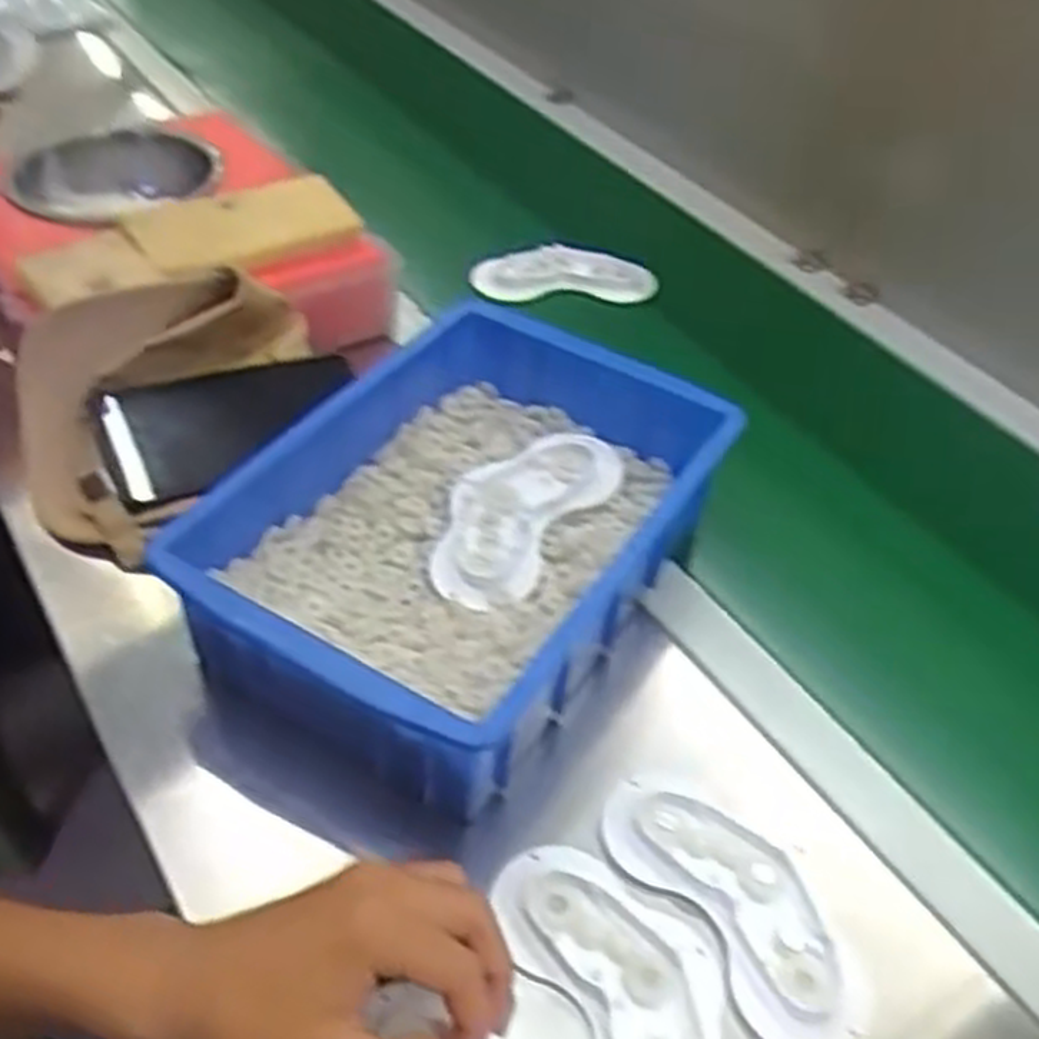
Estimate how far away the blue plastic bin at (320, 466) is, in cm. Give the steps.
Opposite edges: (578, 337), (289, 717)
True span ≈ 27.6 cm
Span in pixels = √((578 − 289)² + (717 − 337)²) = 477 px
Focal length ≈ 1060 px
Distance from the camera = focal length × true span / span in pixels = 1060 × 27.6 / 477 = 61.3 cm
